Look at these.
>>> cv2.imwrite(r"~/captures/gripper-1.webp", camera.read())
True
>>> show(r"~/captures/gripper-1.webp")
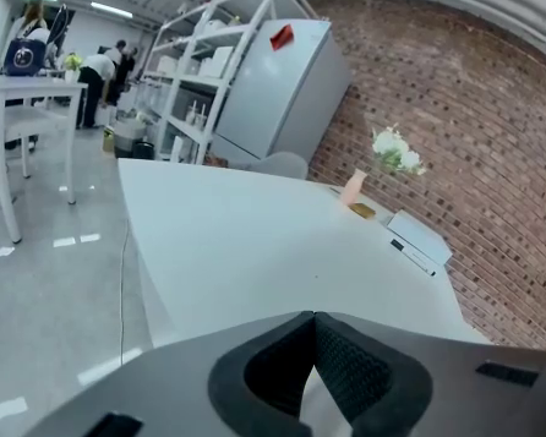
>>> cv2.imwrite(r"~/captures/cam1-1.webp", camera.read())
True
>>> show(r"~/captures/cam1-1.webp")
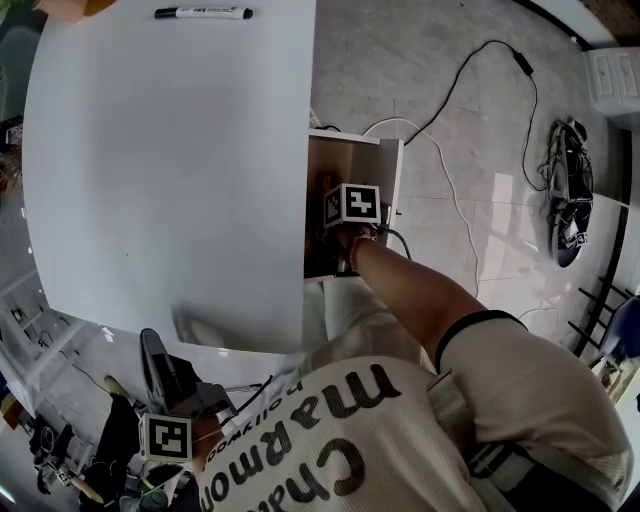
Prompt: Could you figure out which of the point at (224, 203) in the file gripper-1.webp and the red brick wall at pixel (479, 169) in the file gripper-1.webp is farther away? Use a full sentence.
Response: Depth comparison of the point at (224, 203) in the file gripper-1.webp and the red brick wall at pixel (479, 169) in the file gripper-1.webp: the farther is the red brick wall at pixel (479, 169) in the file gripper-1.webp.

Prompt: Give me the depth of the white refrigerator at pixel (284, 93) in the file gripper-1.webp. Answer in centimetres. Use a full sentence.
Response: The range from the camera to the white refrigerator at pixel (284, 93) in the file gripper-1.webp is 90.8cm.

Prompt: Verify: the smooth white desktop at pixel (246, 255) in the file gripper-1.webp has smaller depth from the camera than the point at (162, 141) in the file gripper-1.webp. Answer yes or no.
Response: Yes.

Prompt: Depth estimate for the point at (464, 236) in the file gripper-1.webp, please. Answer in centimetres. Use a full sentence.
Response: The camera sees the point at (464, 236) in the file gripper-1.webp at a depth of 84.0cm.

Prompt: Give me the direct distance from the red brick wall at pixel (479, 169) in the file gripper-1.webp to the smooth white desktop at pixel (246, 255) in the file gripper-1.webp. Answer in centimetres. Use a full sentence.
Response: The distance from the red brick wall at pixel (479, 169) in the file gripper-1.webp to the smooth white desktop at pixel (246, 255) in the file gripper-1.webp is 149.2cm.

